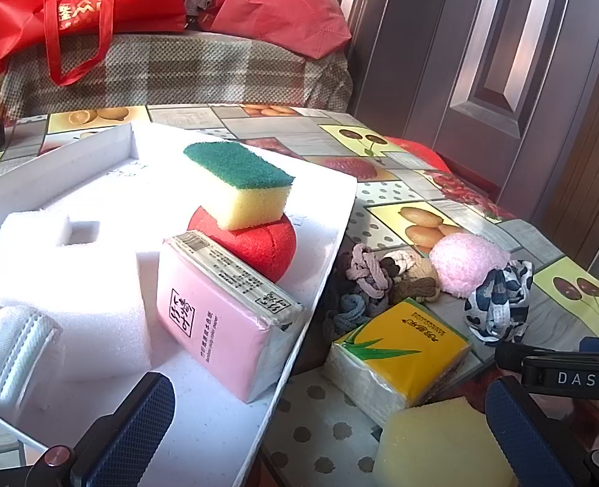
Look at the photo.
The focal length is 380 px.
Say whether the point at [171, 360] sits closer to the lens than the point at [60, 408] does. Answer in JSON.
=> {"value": false}
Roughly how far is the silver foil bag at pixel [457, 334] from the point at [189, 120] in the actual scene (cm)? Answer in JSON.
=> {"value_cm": null}
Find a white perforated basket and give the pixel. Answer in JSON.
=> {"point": null}
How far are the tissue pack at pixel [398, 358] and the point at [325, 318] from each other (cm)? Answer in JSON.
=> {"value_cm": 5}
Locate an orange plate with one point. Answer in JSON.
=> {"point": null}
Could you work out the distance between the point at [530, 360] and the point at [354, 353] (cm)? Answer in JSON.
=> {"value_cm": 9}
